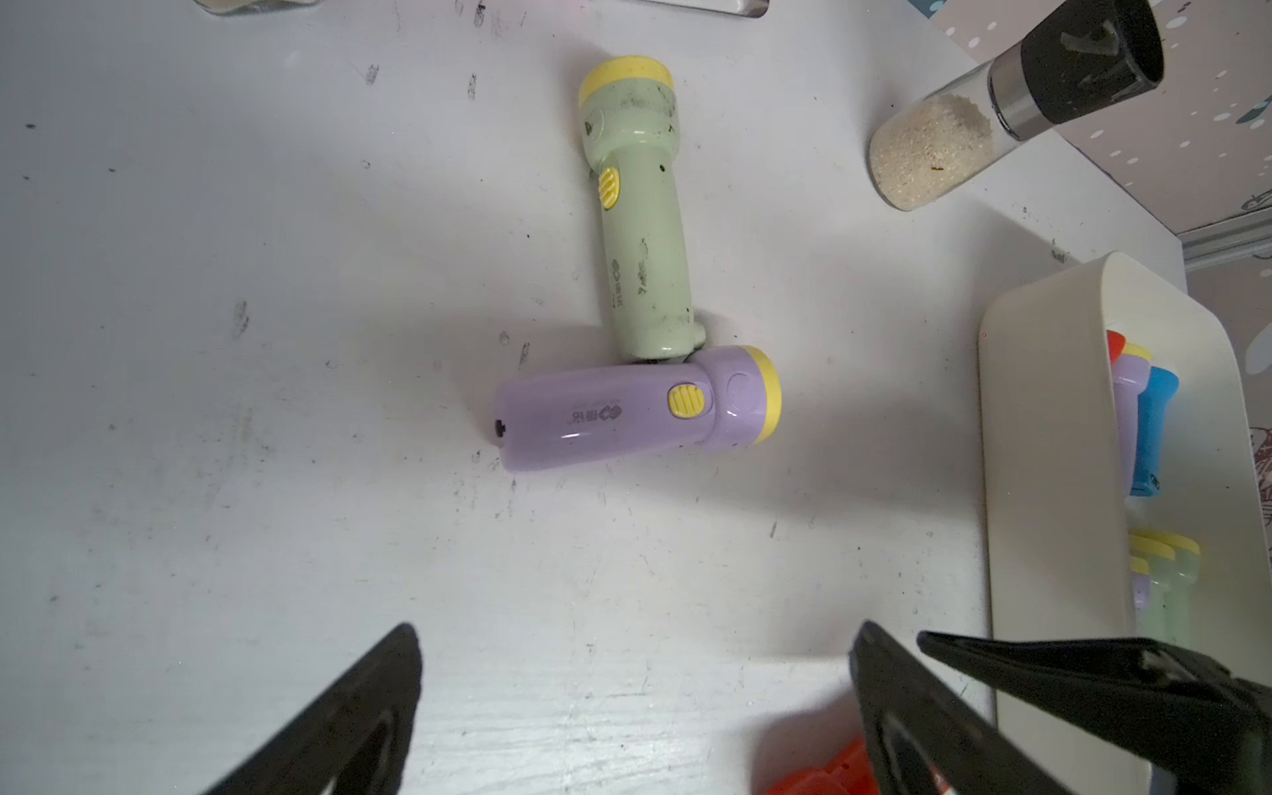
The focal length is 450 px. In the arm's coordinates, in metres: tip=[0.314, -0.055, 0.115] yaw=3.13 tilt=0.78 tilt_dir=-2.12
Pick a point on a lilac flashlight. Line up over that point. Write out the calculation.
Lilac flashlight: at (585, 415)
Where the gripper would land: (522, 562)
Offset right in the image ~ 0.011 m
Offset up in the image ~ 0.053 m
Image right, in the arm's axes = (cos(yaw), sin(yaw)) = (cos(3.13), sin(3.13)) = (-1.000, 0.012)
Image up, in the arm's axes = (-sin(yaw), cos(yaw)) = (-0.012, -1.000)
Move = offset right * image right + offset up * image up = 0.011 * (-1.000, 0.012) + 0.053 * (-0.012, -1.000) = (-0.012, -0.053) m
New position = tip + move = (0.314, -0.055) + (-0.012, -0.053) = (0.302, -0.108) m
Distance to move = sqrt((-0.012)**2 + (-0.053)**2) = 0.054 m
Already lined up (within 0.02 m)? 0.054 >= 0.02, so no
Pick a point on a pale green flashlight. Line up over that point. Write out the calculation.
Pale green flashlight: at (625, 95)
Where the gripper would land: (522, 562)
Offset right in the image ~ 0.025 m
Offset up in the image ~ 0.179 m
Image right, in the arm's axes = (cos(yaw), sin(yaw)) = (cos(3.13), sin(3.13)) = (-1.000, 0.012)
Image up, in the arm's axes = (-sin(yaw), cos(yaw)) = (-0.012, -1.000)
Move = offset right * image right + offset up * image up = 0.025 * (-1.000, 0.012) + 0.179 * (-0.012, -1.000) = (-0.027, -0.179) m
New position = tip + move = (0.314, -0.055) + (-0.027, -0.179) = (0.287, -0.234) m
Distance to move = sqrt((-0.027)**2 + (-0.179)**2) = 0.181 m
Already lined up (within 0.02 m)? 0.181 >= 0.02, so no
